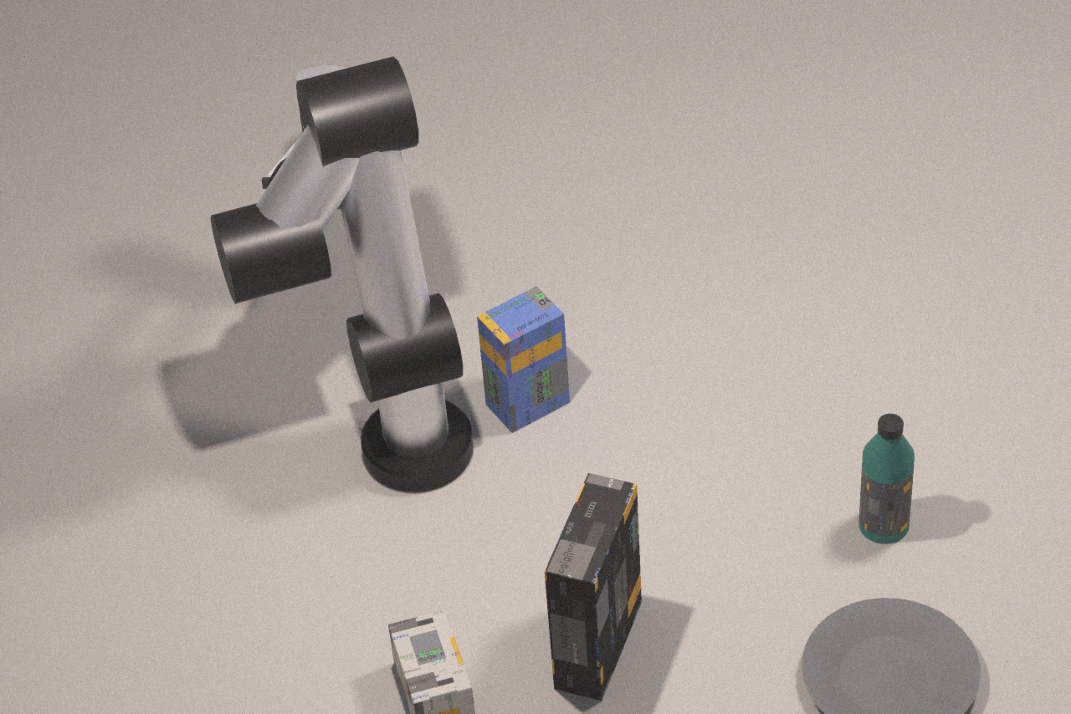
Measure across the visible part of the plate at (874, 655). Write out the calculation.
Real size ≈ 20.1 cm
Endpoints: (802, 655), (977, 655)
Apparent size = 977 − 802 = 175 px
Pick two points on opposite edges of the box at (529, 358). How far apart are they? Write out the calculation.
Real size ≈ 10.5 cm
Endpoints: (482, 363), (565, 355)
Apparent size = √((565 − 482)² + (363 − 355)²) = 83 px
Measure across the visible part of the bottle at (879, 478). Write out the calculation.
Real size ≈ 6.0 cm
Endpoints: (861, 477), (912, 480)
Apparent size = √((912 − 861)² + (480 − 477)²) = 51 px
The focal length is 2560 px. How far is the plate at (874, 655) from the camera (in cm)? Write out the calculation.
Depth = focal length × real size / apparent size = 2560 × 20.1 / 175 = 294.0 cm
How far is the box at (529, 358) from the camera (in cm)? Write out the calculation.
Depth = focal length × real size / apparent size = 2560 × 10.5 / 83 = 323.9 cm
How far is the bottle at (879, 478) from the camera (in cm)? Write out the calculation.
Depth = focal length × real size / apparent size = 2560 × 6.0 / 51 = 301.2 cm
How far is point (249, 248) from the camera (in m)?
2.939
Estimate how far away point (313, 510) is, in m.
3.190
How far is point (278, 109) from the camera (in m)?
3.730
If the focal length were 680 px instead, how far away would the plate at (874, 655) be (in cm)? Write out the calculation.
Depth = focal length × real size / apparent size = 680 × 20.1 / 175 = 78.1 cm
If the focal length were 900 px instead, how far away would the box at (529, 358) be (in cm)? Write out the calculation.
Depth = focal length × real size / apparent size = 900 × 10.5 / 83 = 113.9 cm
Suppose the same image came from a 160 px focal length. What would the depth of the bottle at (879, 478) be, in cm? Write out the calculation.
Depth = focal length × real size / apparent size = 160 × 6.0 / 51 = 18.8 cm
